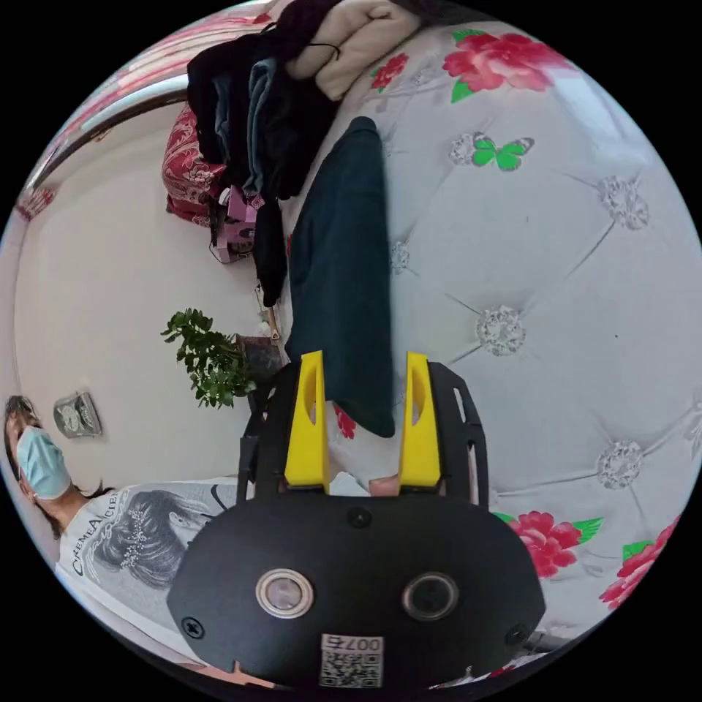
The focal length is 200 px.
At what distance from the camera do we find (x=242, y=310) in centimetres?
115.3

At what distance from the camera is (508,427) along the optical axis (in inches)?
4.94

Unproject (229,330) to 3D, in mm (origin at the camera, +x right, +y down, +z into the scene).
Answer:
(-709, -152, 1103)

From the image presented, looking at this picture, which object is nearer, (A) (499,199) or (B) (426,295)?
(A) (499,199)

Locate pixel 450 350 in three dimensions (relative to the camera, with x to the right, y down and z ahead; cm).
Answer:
(9.1, -0.5, 16.9)

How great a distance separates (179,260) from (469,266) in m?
1.498

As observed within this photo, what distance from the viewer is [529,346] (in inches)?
4.22

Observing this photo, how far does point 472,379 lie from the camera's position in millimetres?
152

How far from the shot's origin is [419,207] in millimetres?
165

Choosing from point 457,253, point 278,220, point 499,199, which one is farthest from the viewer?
point 278,220

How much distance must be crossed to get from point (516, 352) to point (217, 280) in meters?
1.408

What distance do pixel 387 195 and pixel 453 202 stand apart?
0.096 meters

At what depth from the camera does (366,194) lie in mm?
190

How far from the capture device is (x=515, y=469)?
11.7 centimetres

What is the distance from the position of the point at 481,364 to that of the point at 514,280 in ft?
0.227

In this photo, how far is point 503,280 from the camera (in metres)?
0.116

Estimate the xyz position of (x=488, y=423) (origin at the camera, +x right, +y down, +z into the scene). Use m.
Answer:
(0.116, 0.055, 0.142)

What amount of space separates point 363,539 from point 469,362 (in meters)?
0.155

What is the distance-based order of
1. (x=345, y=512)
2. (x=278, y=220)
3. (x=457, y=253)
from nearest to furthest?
(x=345, y=512), (x=457, y=253), (x=278, y=220)

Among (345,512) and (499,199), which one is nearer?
(345,512)

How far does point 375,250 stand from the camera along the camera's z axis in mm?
208

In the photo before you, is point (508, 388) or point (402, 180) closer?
point (508, 388)

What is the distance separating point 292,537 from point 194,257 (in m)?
1.502
